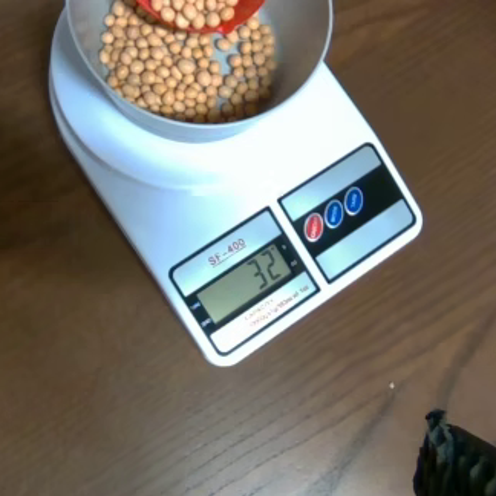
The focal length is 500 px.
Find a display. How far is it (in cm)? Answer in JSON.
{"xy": [262, 273], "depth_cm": 27.2}
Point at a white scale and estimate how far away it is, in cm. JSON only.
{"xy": [262, 215], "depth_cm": 27.3}
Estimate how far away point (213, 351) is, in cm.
26.4
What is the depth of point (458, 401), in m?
0.291
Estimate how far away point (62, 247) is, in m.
0.281
